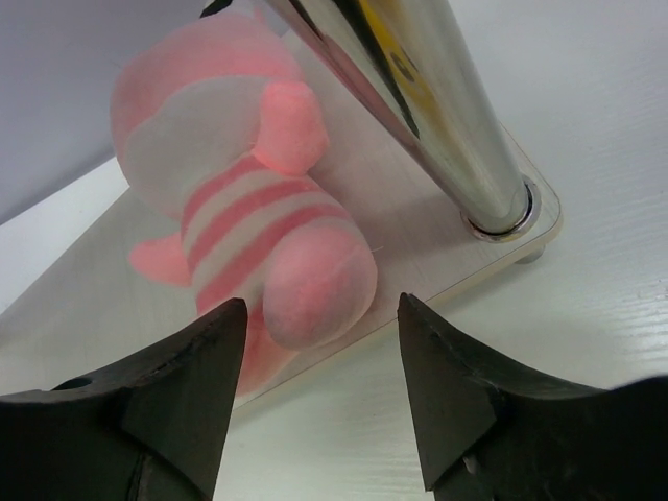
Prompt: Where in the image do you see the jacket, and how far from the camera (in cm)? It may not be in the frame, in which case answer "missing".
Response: missing

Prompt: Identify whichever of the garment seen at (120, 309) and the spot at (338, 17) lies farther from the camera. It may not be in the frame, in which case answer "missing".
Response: missing

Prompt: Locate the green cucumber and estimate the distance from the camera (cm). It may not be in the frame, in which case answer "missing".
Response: missing

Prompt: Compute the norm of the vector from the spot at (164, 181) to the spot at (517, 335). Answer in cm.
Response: 19.5cm

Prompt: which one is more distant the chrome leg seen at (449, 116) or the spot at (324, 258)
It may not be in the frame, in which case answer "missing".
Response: The spot at (324, 258)

